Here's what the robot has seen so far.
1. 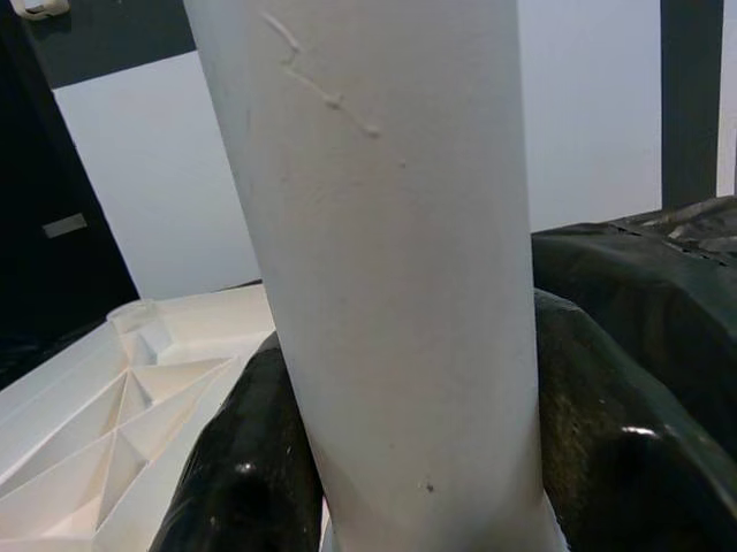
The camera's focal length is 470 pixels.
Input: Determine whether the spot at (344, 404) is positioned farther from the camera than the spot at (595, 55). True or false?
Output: False.
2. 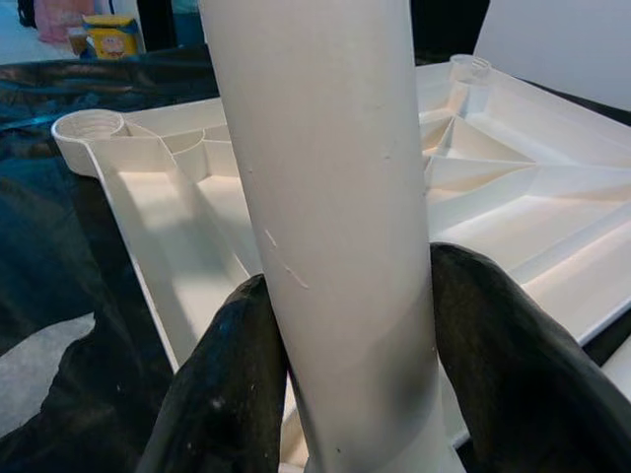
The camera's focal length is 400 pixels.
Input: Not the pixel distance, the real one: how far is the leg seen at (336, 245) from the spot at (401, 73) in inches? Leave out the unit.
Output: 1.2
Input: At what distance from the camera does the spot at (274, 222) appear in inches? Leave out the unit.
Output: 2.8
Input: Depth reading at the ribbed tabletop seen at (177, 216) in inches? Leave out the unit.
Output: 9.8
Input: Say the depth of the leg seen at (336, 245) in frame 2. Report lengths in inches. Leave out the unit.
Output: 2.7
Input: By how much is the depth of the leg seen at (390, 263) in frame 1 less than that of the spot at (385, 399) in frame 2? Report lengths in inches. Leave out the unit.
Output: 0.9
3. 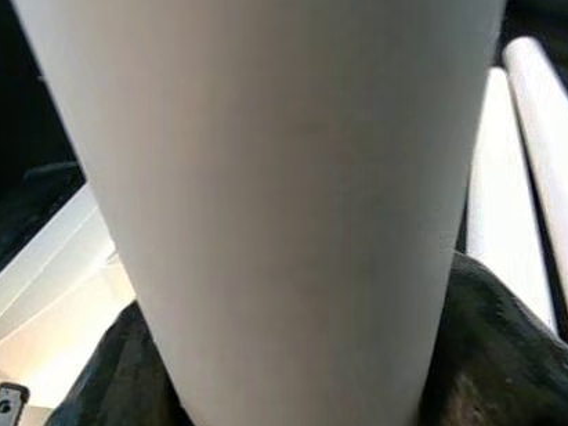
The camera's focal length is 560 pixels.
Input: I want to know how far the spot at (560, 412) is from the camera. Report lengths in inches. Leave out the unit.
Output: 2.3
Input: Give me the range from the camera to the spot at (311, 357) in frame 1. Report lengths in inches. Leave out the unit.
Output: 2.4
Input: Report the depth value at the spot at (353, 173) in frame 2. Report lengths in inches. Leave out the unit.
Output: 2.6
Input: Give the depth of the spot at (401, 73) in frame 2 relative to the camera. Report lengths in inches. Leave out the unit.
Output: 2.6
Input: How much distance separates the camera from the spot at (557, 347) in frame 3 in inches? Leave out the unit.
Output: 2.5
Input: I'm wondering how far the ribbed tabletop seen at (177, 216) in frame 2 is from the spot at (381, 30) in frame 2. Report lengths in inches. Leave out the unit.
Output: 8.3
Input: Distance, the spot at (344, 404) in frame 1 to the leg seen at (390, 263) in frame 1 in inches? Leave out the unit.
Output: 0.8
